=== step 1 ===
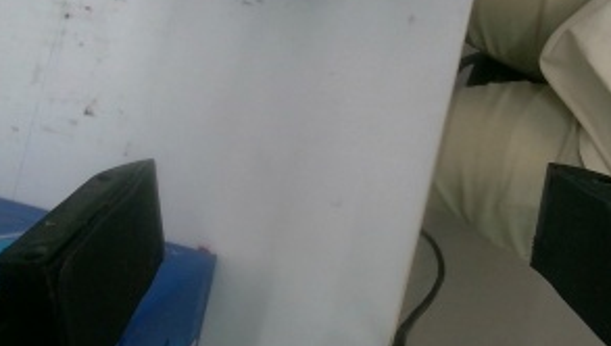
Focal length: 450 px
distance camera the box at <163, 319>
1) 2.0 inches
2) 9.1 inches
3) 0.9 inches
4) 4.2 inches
2) 9.1 inches
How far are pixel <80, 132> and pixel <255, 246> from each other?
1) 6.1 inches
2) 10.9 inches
1) 6.1 inches
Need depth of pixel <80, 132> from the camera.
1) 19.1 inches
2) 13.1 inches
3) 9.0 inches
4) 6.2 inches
2) 13.1 inches
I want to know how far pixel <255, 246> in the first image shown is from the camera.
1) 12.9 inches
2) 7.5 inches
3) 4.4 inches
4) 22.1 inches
1) 12.9 inches
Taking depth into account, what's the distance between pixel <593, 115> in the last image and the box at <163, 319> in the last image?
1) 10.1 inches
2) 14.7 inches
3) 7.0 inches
2) 14.7 inches
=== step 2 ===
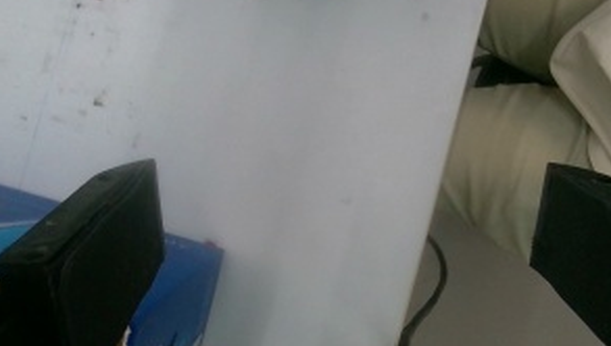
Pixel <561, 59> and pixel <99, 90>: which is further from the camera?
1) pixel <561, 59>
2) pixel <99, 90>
1) pixel <561, 59>
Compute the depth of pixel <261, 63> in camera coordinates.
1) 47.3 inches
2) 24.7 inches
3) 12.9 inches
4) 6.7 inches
3) 12.9 inches
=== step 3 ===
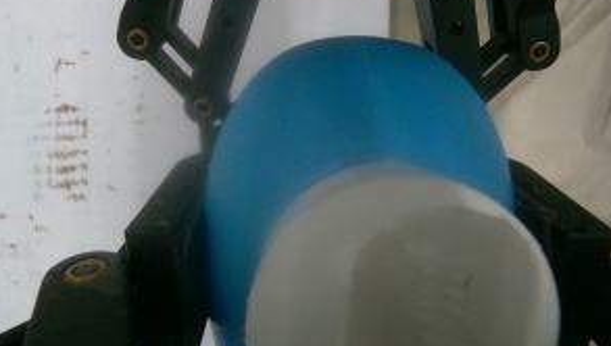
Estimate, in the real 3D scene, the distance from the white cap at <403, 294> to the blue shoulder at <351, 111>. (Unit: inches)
1.1 inches
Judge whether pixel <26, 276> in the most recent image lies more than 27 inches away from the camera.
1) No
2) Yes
1) No
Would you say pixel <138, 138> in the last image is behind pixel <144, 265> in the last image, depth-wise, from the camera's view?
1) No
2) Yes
2) Yes
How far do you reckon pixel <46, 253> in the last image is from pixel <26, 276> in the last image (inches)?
0.9 inches
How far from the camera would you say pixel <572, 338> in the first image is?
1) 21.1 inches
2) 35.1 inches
2) 35.1 inches
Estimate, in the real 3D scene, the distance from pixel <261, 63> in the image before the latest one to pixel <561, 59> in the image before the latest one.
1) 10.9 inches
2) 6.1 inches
1) 10.9 inches
